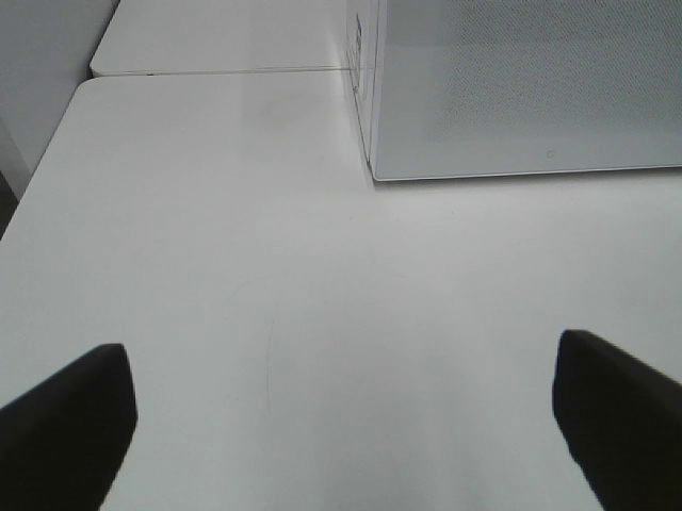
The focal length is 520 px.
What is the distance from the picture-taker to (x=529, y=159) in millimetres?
535

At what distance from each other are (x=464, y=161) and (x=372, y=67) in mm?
136

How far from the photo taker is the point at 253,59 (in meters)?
0.738

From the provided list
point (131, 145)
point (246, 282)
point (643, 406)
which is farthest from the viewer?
point (131, 145)

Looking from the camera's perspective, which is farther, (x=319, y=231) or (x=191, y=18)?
(x=191, y=18)

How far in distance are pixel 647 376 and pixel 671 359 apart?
1.257 feet

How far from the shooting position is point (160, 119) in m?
0.639

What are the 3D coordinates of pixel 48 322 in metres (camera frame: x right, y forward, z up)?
(-0.240, 0.439, -0.074)

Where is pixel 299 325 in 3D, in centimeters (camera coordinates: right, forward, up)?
(-3.2, 43.6, -7.7)

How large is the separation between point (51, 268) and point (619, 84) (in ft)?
1.765

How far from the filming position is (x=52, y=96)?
2.043ft

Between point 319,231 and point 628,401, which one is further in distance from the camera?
point 319,231

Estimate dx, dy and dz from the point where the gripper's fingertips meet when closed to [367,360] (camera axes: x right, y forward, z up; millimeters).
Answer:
(22, 293, -69)

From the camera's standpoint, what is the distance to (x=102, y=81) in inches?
27.51

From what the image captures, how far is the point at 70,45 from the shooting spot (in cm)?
67.4

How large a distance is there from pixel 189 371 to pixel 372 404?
143 millimetres

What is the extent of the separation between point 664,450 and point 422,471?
0.980ft

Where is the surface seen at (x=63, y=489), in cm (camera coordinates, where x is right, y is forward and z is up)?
(-4.8, 9.3, -4.5)

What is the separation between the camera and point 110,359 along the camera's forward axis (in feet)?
0.358

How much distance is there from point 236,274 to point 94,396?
0.374 metres

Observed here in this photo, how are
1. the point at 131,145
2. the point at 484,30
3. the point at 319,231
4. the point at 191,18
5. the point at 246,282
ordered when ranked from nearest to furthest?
the point at 484,30 < the point at 246,282 < the point at 319,231 < the point at 131,145 < the point at 191,18

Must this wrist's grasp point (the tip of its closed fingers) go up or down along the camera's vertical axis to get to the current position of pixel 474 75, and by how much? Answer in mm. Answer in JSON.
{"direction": "up", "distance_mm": 168}

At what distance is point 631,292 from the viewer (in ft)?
1.500

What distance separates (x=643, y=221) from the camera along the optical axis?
1.694ft

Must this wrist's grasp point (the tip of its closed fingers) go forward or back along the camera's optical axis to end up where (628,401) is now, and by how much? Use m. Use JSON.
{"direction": "back", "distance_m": 0.027}

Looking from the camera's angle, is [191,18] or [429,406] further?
[191,18]

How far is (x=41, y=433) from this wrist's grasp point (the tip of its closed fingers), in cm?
5.9
